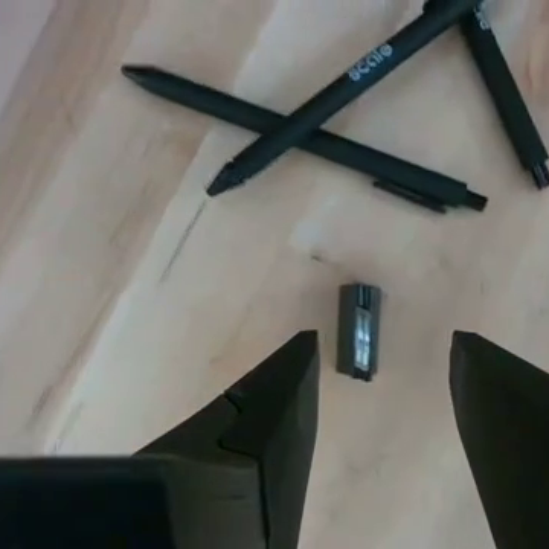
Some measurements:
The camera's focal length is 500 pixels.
| shift to point the jaws at the black pen at pixel (x=401, y=40) (cm; count right and up as positive) | [0.9, 7.1] |
| remaining stroke from fingertips to the black pen at pixel (x=401, y=40) (cm) | 9.6 |
